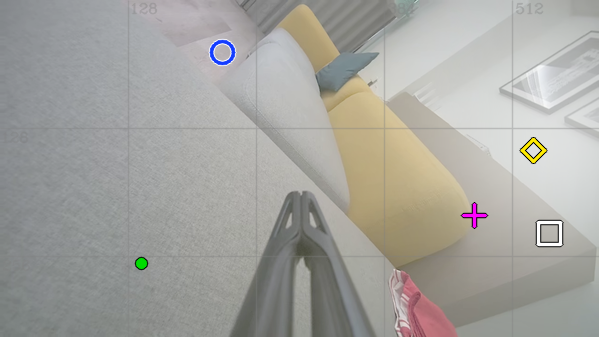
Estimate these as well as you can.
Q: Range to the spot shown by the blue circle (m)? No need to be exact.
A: 1.54 meters.
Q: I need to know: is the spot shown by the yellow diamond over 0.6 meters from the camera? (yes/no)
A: Yes.
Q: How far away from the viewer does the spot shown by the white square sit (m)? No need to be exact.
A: 0.69 meters.
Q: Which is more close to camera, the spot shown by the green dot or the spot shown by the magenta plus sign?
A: The spot shown by the green dot.
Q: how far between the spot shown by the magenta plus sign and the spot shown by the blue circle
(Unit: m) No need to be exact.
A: 1.70 meters.
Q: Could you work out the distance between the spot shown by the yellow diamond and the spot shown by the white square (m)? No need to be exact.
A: 0.66 meters.
